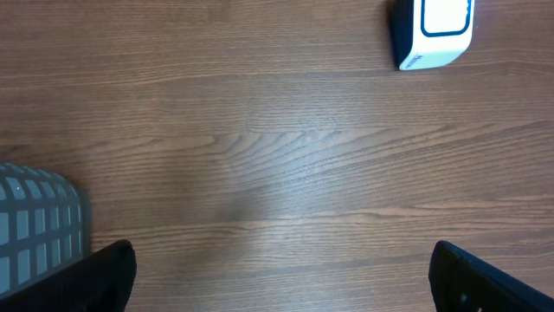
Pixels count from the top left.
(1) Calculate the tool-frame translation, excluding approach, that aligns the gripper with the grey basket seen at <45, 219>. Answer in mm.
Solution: left: 235 mm / down: 108 mm
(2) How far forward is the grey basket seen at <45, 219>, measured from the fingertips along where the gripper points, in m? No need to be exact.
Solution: 0.15 m
